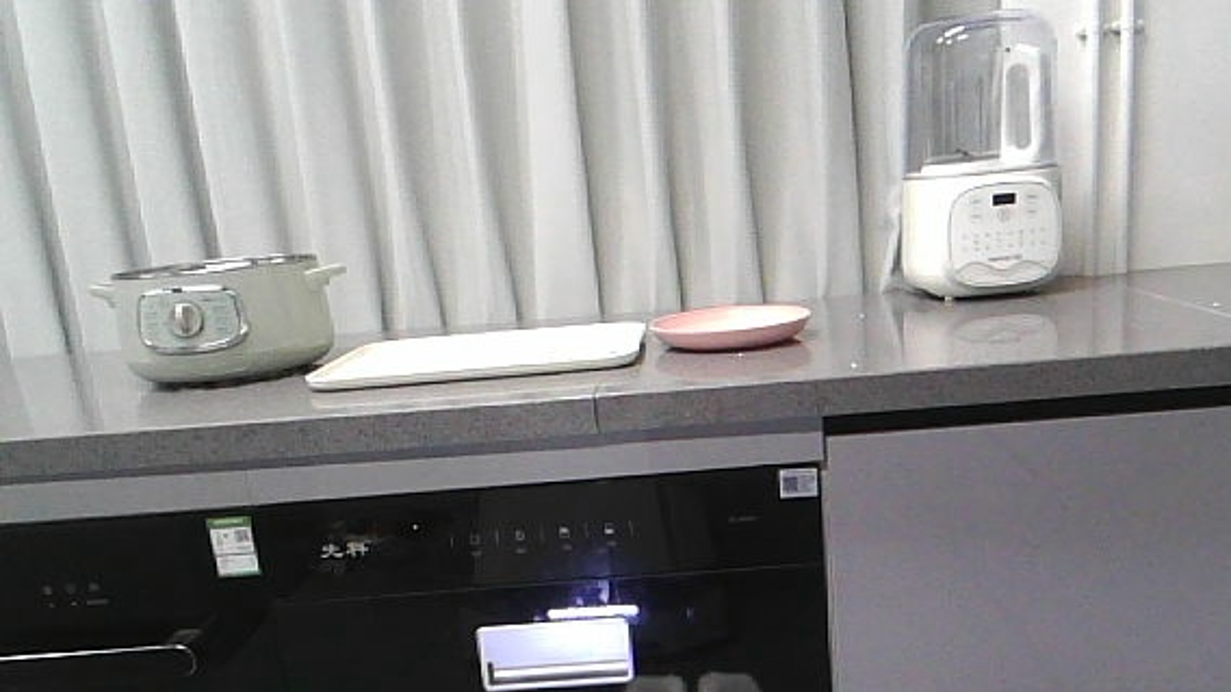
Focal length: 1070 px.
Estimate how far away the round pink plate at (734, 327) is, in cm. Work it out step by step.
True span ≈ 17.8 cm
Endpoints: (655, 331), (805, 324)
Apparent span = √((805 − 655)² + (331 − 324)²) = 150 px
Distance = focal length × true span ÷ apparent span = 1070 × 17.8 ÷ 150 = 127.0 cm
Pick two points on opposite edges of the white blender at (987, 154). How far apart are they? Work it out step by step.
True span ≈ 21.9 cm
Endpoints: (906, 154), (1052, 154)
Apparent span = 1052 − 906 = 146 px
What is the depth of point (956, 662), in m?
1.168
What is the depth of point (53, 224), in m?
1.708
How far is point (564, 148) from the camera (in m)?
1.617
